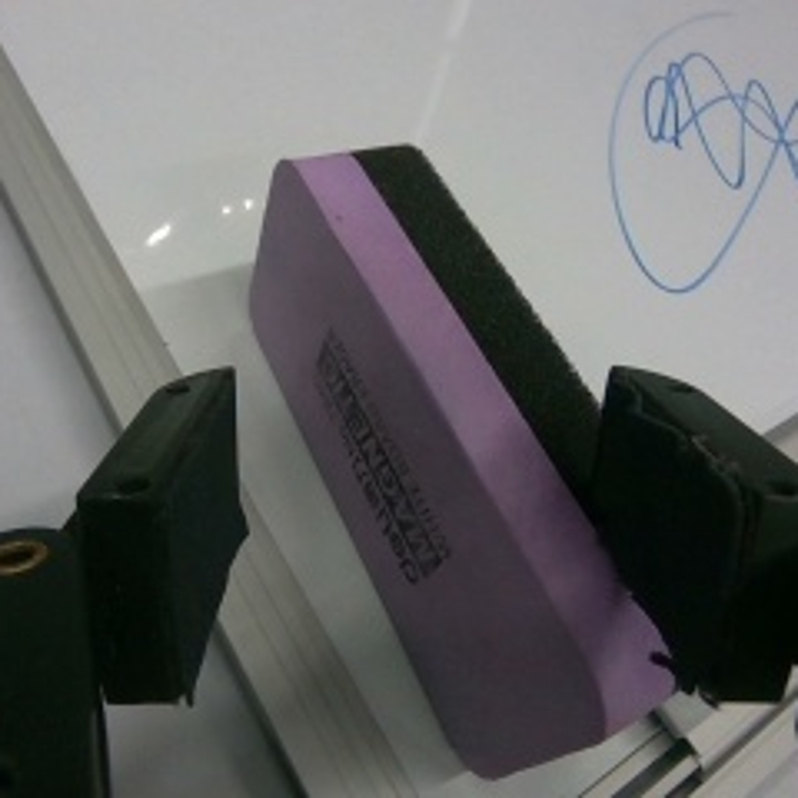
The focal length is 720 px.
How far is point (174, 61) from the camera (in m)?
0.221
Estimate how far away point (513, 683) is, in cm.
10.5
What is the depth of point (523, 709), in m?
0.107
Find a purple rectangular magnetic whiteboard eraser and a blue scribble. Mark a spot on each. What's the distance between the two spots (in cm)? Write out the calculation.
Purple rectangular magnetic whiteboard eraser: at (530, 640), depth ≈ 9.2 cm
Blue scribble: at (716, 118), depth ≈ 26.3 cm
Gap in the image plane ≈ 17.4 cm
Depth gap = 26.3 - 9.2 = 17.1 cm
Total distance = √(gap in the image plane² + depth gap²) = √(17.4² + 17.1²) = 24.4 cm
